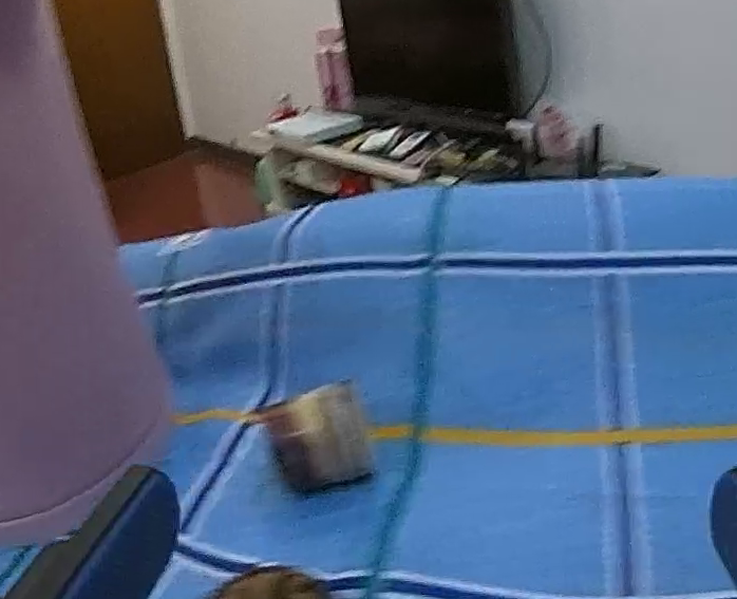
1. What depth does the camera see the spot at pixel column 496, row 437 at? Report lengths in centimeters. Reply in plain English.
The spot at pixel column 496, row 437 appears at a camera distance of 24 cm.
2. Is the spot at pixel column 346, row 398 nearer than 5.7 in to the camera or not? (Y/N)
N
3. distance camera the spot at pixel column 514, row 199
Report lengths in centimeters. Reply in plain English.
From where the picture was taken, the spot at pixel column 514, row 199 is about 30 cm away.
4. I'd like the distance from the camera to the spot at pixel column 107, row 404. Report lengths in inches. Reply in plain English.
In this image, the depth of the spot at pixel column 107, row 404 is roughly 10 in.
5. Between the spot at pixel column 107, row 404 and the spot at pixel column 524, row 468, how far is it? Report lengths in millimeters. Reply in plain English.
Between the spot at pixel column 524, row 468 and the spot at pixel column 107, row 404, the distance is 165 mm.
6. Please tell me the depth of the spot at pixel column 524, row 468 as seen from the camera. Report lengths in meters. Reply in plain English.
Measured from the camera, the spot at pixel column 524, row 468 is 0.23 m away.
